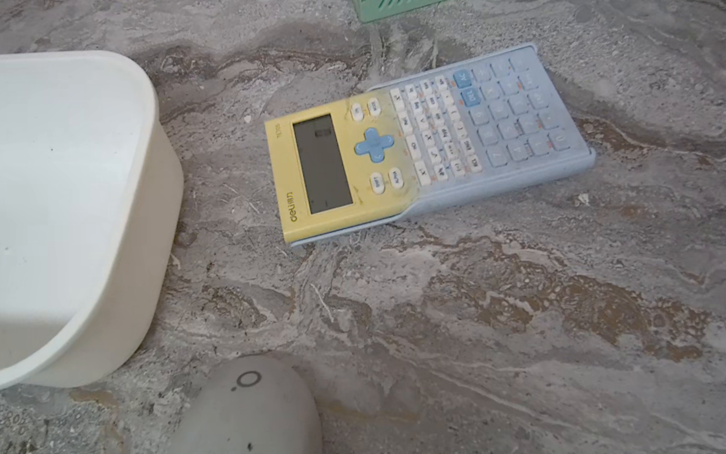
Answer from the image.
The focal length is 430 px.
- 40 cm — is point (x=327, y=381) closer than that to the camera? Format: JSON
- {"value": true}
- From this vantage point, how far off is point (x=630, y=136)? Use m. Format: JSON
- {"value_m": 0.262}
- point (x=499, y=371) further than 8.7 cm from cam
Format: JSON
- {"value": true}
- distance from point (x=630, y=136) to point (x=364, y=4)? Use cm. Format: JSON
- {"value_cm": 17.8}
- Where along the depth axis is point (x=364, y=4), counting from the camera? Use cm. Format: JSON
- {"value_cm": 30.1}
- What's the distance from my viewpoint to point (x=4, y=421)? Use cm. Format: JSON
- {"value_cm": 20.6}
